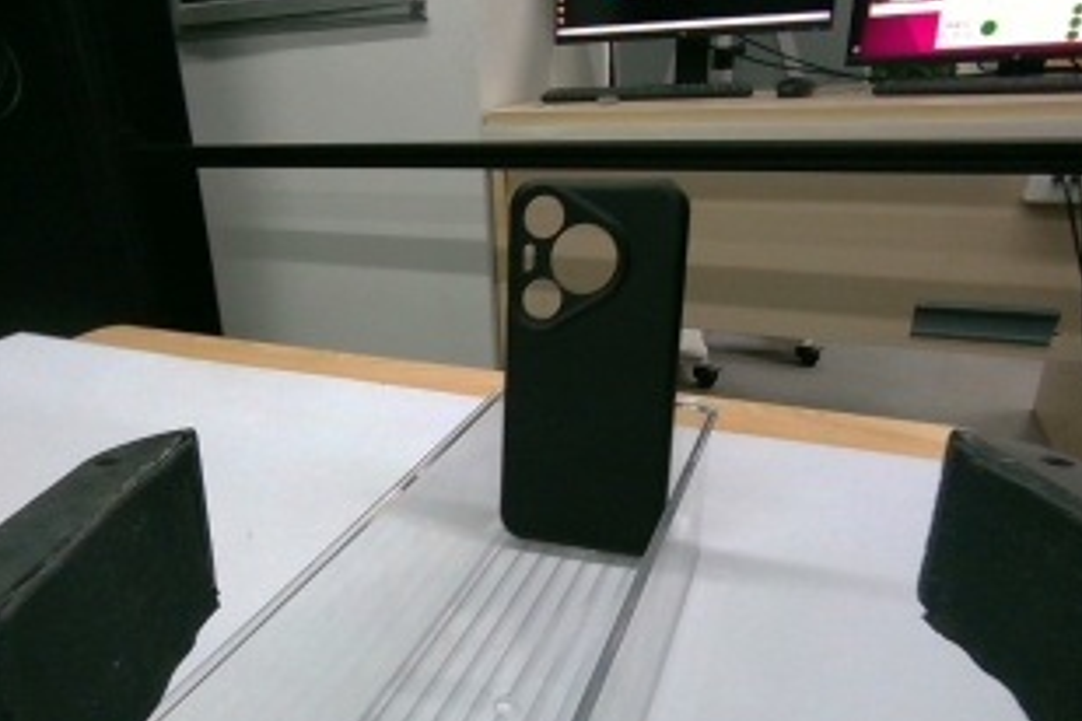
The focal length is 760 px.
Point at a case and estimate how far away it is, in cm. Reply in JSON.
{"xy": [590, 365], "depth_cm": 33.0}
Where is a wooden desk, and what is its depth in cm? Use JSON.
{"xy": [877, 253], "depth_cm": 133.8}
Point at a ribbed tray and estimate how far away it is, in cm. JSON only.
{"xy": [509, 673], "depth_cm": 28.5}
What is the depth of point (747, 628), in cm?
30.4
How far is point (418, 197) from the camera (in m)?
1.633
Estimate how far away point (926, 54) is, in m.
1.489
